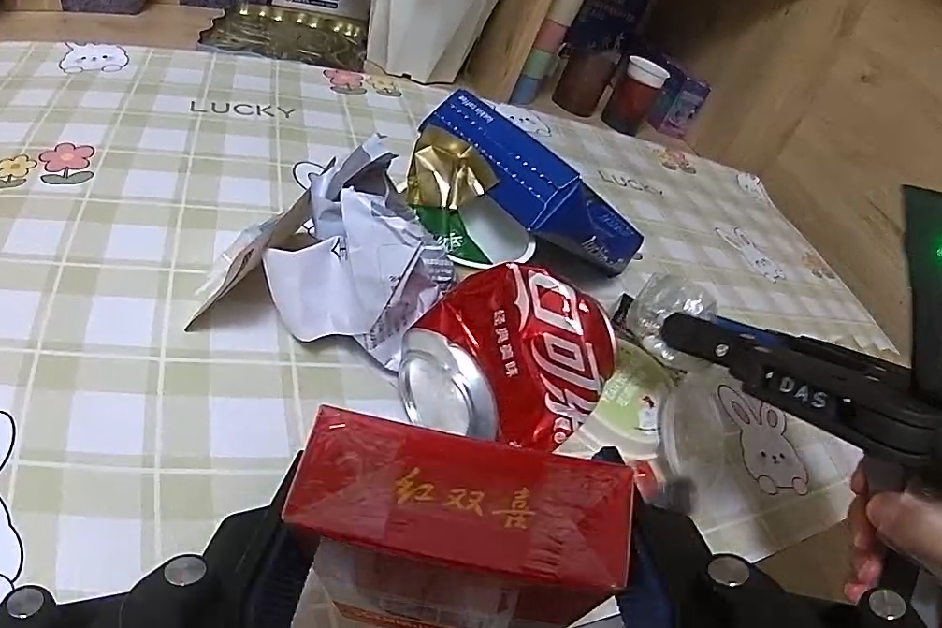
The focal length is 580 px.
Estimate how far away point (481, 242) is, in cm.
35.0
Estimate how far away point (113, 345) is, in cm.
24.4
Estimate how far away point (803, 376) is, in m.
0.185
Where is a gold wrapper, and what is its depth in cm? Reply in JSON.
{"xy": [449, 171], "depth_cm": 32.7}
